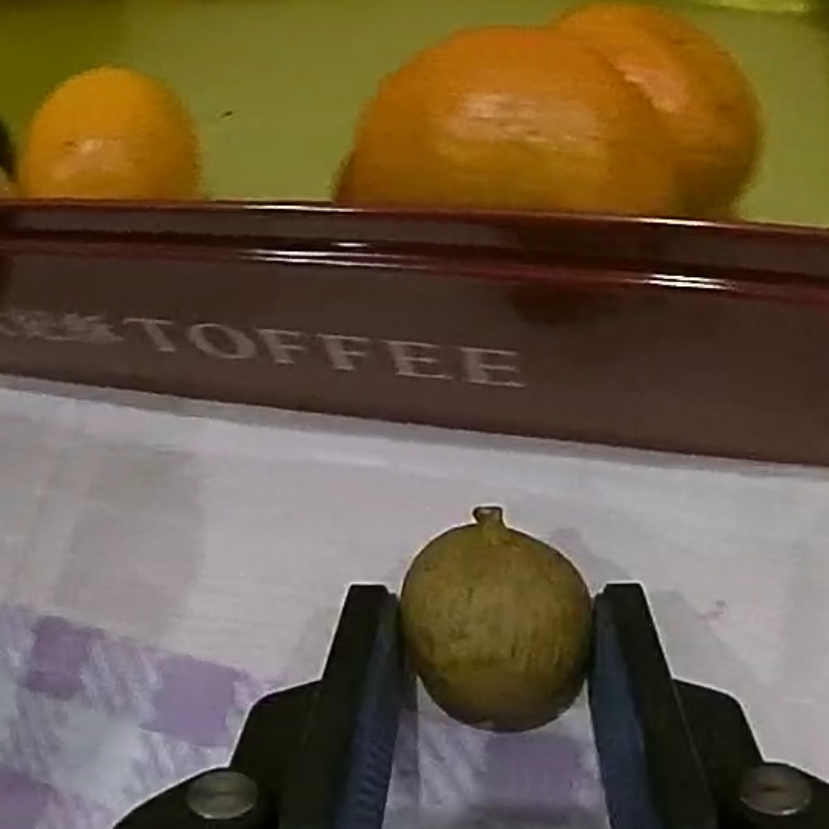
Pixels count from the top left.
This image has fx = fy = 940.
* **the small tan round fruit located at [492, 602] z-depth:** 11.0 centimeters.
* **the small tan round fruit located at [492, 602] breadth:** 2.6 centimeters.
